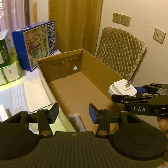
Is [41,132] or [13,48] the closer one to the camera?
[41,132]

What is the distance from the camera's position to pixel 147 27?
48.5 cm

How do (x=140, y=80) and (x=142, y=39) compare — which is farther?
(x=140, y=80)

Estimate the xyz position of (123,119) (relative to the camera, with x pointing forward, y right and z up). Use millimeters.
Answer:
(79, 37, -32)

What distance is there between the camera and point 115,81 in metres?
0.32

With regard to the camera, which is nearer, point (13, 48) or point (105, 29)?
point (13, 48)

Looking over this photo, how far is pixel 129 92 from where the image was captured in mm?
210

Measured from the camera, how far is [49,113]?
9.8 cm

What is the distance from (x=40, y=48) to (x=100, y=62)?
345 millimetres

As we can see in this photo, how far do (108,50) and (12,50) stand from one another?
2.428ft

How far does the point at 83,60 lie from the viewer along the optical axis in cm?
44.8

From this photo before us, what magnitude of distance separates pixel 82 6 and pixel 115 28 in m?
0.33

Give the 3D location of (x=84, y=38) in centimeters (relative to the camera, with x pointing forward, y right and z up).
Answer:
(81.8, 1.6, 41.2)

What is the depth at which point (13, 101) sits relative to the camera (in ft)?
1.05

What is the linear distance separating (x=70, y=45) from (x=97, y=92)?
1.740 ft

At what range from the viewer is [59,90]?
39.8 centimetres

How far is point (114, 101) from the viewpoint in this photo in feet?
0.70
